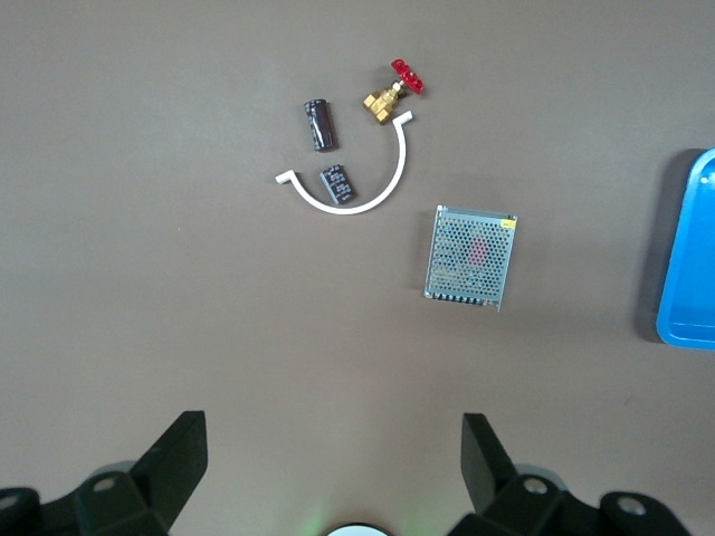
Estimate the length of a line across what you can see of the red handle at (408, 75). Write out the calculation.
Actual span ≈ 5.0 cm
Edges: (394, 60), (422, 91)
Span in the image = sqrt((422 - 394)^2 + (91 - 60)^2) = 42 px
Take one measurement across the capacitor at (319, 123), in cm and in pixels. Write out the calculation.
Actual span ≈ 6.6 cm
Edges: (314, 99), (326, 150)
Span in the image = sqrt((326 - 314)^2 + (150 - 99)^2) = 52 px
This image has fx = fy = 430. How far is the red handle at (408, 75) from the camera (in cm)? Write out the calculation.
Depth = focal length * actual span / span in the image = 430 * 5.0 / 42 = 51.2 cm
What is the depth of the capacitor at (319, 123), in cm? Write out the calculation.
Depth = focal length * actual span / span in the image = 430 * 6.6 / 52 = 54.6 cm
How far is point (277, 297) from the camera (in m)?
0.64
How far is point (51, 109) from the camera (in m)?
0.61
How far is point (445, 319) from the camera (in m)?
0.63
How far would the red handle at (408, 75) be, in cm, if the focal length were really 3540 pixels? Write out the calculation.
Depth = focal length * actual span / span in the image = 3540 * 5.0 / 42 = 421.4 cm
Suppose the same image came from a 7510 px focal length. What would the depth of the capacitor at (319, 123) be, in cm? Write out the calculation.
Depth = focal length * actual span / span in the image = 7510 * 6.6 / 52 = 953.2 cm
